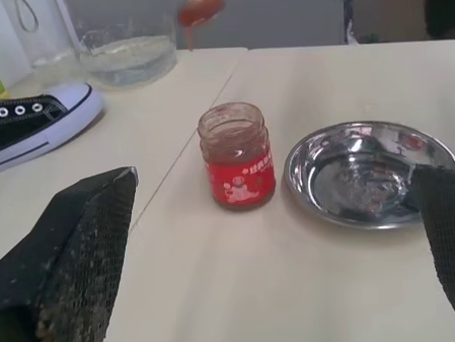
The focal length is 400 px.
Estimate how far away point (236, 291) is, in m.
0.283
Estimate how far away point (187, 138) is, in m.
0.462
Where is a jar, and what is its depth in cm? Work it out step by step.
Pixel: (236, 156)
Endpoints: (228, 102), (245, 209)
Apparent span = √((245 - 228)² + (209 - 102)²) = 108 px
Actual span ≈ 9.2 cm
Distance from the camera = focal length · actual span / apparent span = 400 · 9.2 / 108 = 34.1 cm
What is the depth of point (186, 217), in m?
0.353
